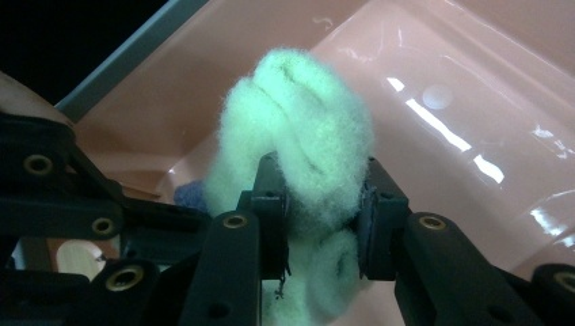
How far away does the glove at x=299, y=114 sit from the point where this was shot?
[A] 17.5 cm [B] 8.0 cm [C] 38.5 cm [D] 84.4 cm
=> [B]
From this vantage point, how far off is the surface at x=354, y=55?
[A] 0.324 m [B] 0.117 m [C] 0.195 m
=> [C]
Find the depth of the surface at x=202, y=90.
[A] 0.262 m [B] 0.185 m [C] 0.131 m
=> [B]
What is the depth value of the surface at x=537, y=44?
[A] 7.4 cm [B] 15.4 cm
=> [B]
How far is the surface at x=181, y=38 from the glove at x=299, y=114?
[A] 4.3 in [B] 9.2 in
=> [A]
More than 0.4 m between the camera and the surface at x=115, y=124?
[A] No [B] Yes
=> [A]
